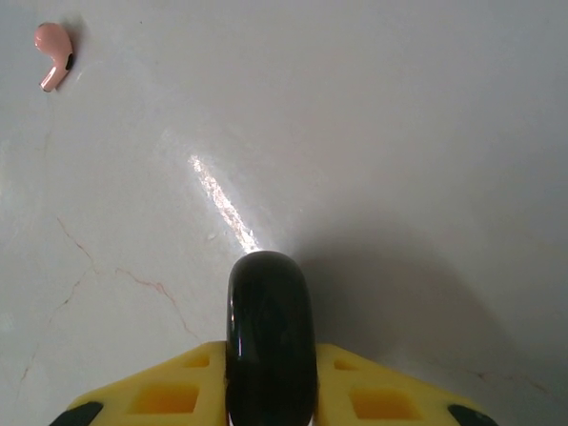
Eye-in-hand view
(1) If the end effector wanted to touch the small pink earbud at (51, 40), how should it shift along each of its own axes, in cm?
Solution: Move the gripper 10.0 centimeters left, 7.4 centimeters up and 11.6 centimeters forward.
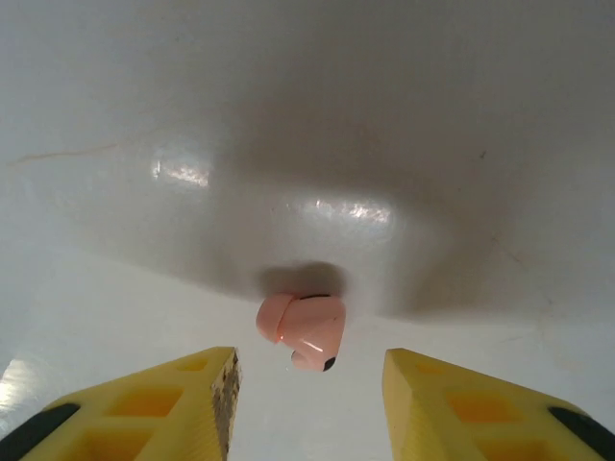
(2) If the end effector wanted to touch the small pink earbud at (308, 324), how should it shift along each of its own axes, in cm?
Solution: Move the gripper 0.1 centimeters left, 1.3 centimeters up and 0.0 centimeters forward.
